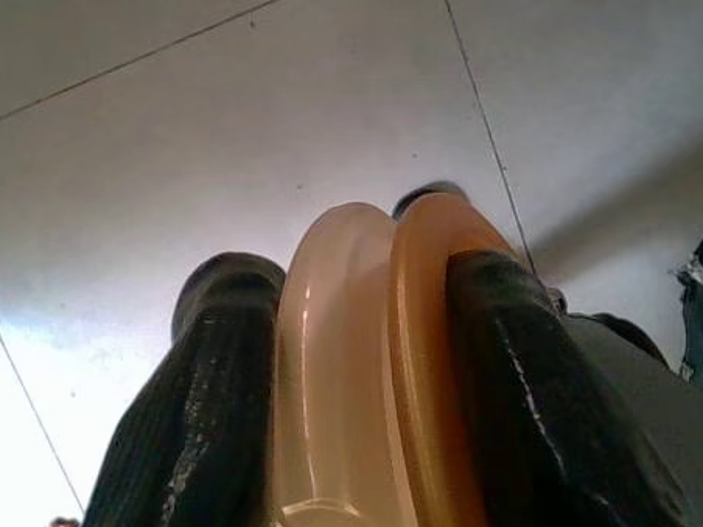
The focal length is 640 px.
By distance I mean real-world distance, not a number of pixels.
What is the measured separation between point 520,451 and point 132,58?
0.639 metres

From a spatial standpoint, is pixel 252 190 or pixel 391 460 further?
pixel 252 190

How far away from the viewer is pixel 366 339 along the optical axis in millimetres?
83

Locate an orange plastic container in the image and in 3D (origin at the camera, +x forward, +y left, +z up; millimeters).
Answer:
[405, 418], at (73, -6, -18)

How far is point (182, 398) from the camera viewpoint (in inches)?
2.49

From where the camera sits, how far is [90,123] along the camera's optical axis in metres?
0.632

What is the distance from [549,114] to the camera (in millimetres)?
600

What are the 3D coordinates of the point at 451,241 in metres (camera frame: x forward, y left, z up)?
(0.101, -0.016, 0.003)

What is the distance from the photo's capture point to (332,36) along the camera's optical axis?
23.41 inches

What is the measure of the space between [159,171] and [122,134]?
0.053 metres

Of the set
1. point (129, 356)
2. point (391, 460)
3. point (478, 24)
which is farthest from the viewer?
point (129, 356)

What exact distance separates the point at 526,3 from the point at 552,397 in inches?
23.16

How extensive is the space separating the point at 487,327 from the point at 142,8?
628mm

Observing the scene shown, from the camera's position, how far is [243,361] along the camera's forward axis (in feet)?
0.227

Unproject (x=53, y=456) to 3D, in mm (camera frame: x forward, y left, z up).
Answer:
(730, 352, -228)

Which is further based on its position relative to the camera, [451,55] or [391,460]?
[451,55]

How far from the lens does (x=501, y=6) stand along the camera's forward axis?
58.1cm

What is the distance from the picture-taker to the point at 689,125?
59.9cm
